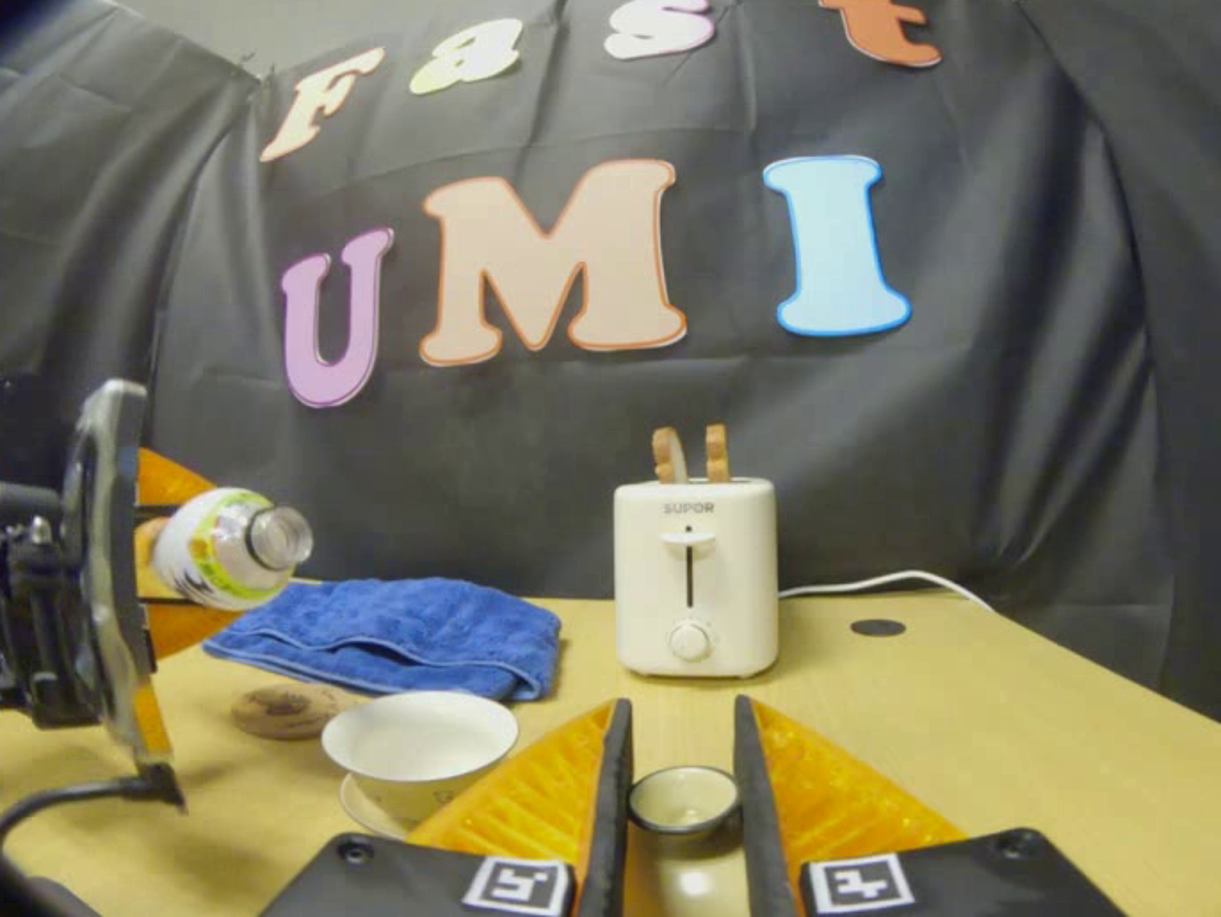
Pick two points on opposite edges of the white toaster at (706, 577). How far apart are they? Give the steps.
Real span ≈ 13.6 cm
Edge pixels: (614, 577), (776, 577)
Span in the image = 776 − 614 = 162 px
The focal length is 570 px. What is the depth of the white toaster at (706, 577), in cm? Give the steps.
Distance = focal length × real span / span in the image = 570 × 13.6 / 162 = 47.9 cm
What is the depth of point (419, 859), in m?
0.054
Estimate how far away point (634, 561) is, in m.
0.468
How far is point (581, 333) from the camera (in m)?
0.779
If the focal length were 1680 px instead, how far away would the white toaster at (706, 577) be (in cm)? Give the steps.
Distance = focal length × real span / span in the image = 1680 × 13.6 / 162 = 141.0 cm
